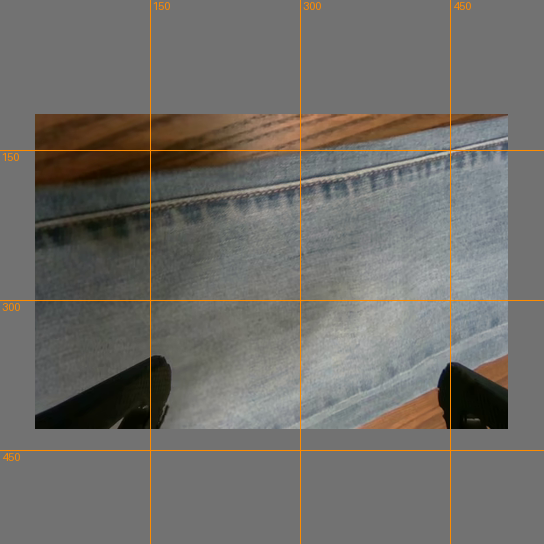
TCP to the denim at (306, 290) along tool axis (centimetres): 7.7
